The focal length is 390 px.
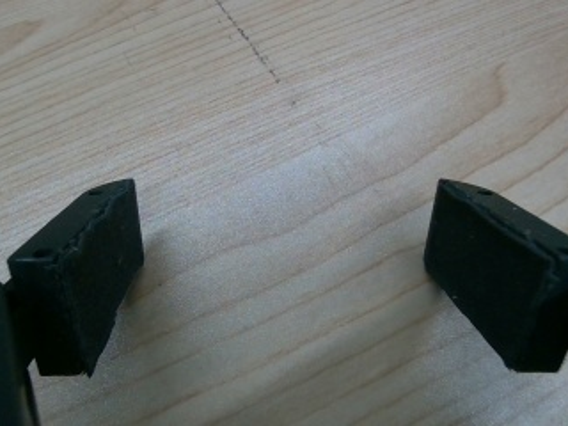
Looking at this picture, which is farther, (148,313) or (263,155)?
(263,155)

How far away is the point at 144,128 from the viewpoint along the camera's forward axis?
0.388 feet

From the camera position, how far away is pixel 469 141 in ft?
0.41

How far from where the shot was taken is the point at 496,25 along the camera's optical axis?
14.9 centimetres

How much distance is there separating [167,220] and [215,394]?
0.05 meters

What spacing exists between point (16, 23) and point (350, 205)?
0.443 feet

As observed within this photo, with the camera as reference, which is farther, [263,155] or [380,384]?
[263,155]

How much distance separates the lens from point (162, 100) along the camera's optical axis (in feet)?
0.40

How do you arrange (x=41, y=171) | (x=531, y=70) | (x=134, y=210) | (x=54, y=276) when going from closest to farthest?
(x=54, y=276), (x=134, y=210), (x=41, y=171), (x=531, y=70)

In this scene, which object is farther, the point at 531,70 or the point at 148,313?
the point at 531,70

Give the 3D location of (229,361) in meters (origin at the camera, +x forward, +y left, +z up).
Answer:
(0.094, 0.014, -0.037)

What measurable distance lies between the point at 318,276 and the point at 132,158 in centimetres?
6.5

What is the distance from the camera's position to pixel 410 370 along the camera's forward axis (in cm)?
9.7

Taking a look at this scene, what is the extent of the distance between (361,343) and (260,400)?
0.094ft

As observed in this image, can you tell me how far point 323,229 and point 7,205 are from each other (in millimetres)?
91

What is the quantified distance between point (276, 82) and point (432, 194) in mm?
62

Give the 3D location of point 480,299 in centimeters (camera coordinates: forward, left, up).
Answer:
(8.2, -4.0, -1.8)

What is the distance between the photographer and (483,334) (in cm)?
8.1

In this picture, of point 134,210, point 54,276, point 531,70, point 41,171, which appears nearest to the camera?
point 54,276

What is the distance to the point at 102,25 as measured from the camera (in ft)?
0.44

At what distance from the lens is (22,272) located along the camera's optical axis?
5.9 cm

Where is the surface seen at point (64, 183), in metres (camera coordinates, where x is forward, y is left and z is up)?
(0.109, 0.065, 0.009)

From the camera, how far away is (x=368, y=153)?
0.12 metres
